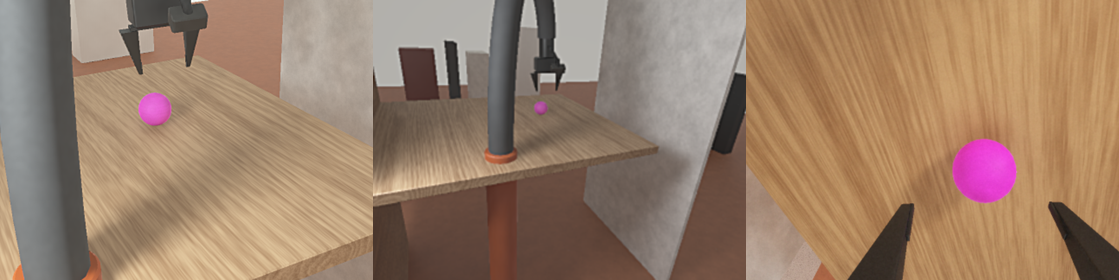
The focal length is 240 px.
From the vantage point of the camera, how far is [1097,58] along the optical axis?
181 millimetres

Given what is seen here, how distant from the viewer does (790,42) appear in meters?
0.200

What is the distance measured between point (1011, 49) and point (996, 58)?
1.3 cm

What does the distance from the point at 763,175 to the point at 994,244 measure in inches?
11.46

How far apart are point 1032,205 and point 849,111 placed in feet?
0.729

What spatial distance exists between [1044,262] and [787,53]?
383 millimetres

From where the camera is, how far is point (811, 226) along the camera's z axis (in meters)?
0.321

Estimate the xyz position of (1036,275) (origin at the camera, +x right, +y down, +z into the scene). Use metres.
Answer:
(0.150, 0.194, 0.335)

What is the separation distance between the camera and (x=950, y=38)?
18.6 centimetres

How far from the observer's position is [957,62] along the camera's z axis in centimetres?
19.4

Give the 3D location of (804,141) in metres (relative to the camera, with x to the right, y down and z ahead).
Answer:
(-0.130, 0.002, 0.250)

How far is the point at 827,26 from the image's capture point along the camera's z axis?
19.1 cm

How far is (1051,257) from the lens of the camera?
0.311 metres

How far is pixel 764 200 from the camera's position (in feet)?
1.888

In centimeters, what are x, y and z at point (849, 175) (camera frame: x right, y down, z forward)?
(-9.1, 3.9, 26.9)

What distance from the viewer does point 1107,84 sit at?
0.625ft
